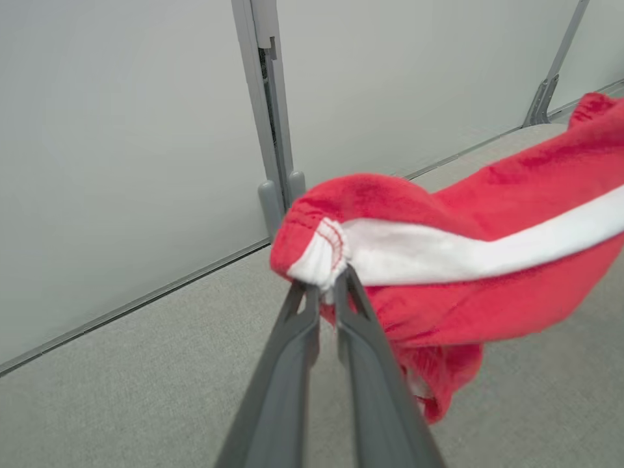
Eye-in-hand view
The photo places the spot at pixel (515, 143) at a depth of 55.3 centimeters.
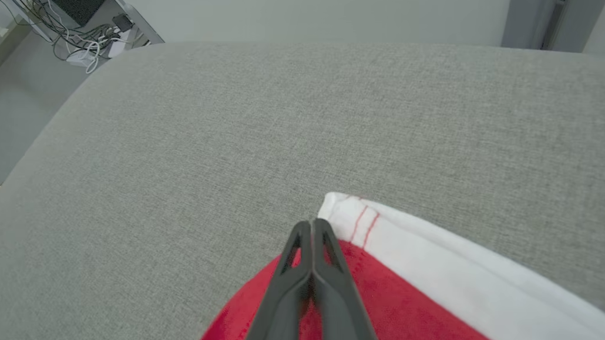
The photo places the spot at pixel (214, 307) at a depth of 15.1 centimeters.
